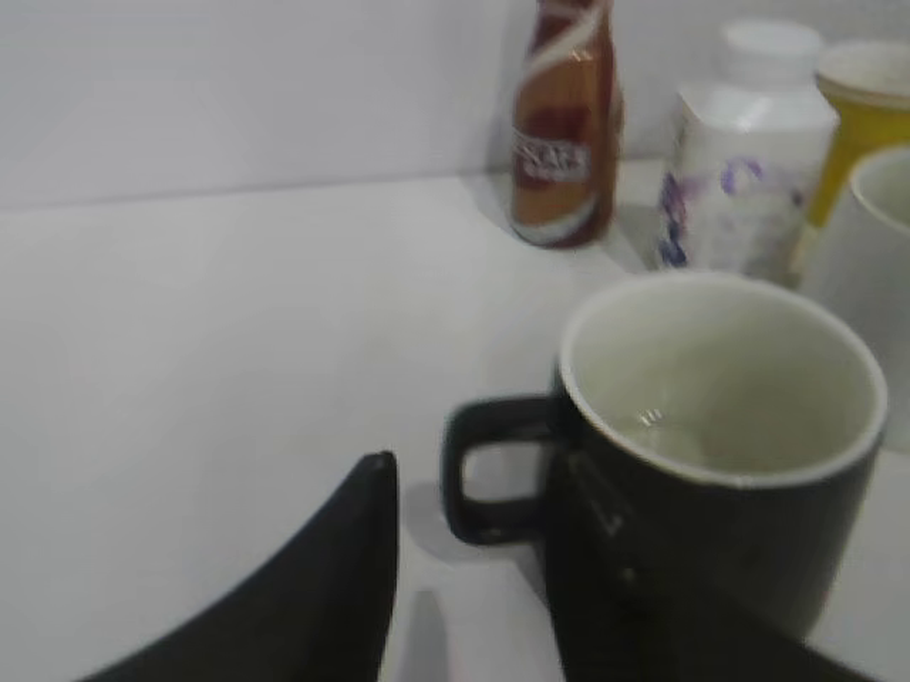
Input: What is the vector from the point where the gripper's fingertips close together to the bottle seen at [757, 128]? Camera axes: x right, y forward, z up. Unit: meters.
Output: [0.118, 0.161, 0.107]
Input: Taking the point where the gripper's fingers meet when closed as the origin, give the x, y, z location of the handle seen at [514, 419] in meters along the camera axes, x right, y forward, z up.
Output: [0.014, 0.067, 0.004]
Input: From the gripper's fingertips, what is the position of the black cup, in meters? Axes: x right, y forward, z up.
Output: [0.083, 0.104, 0.004]
